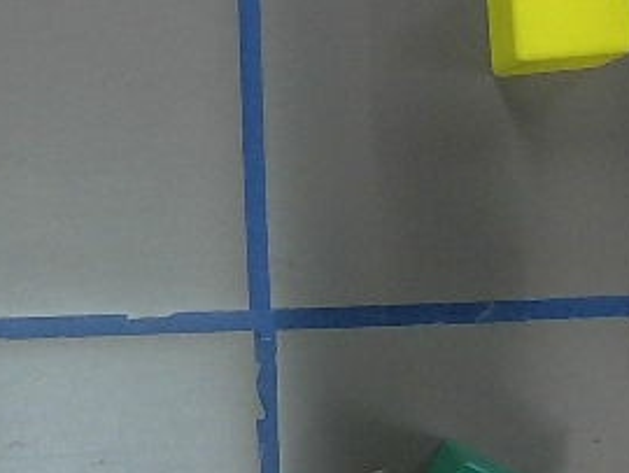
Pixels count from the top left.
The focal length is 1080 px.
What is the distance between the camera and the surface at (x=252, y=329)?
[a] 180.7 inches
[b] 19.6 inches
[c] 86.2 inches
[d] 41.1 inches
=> b
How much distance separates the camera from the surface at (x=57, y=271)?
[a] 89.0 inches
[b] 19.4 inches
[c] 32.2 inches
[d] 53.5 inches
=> b
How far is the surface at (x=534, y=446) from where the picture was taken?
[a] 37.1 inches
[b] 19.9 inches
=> b
